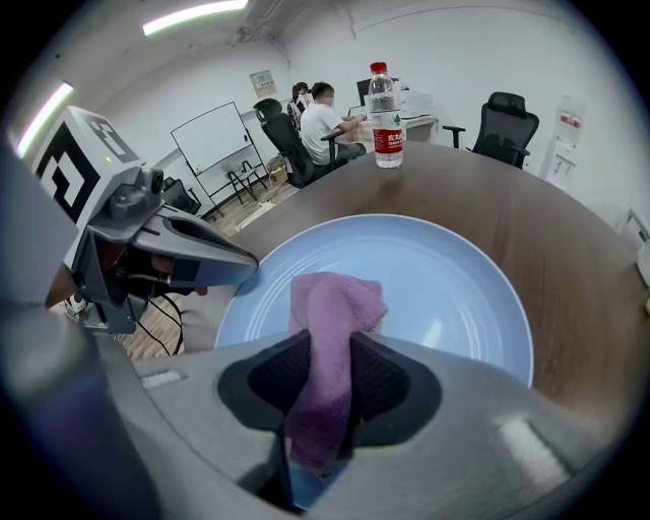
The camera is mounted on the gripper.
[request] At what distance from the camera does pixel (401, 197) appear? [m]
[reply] ~0.236m
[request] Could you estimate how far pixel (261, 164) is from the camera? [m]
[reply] ~2.886m
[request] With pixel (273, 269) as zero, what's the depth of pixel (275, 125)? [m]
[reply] ~0.875m
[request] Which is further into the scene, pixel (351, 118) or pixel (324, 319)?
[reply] Pixel (351, 118)
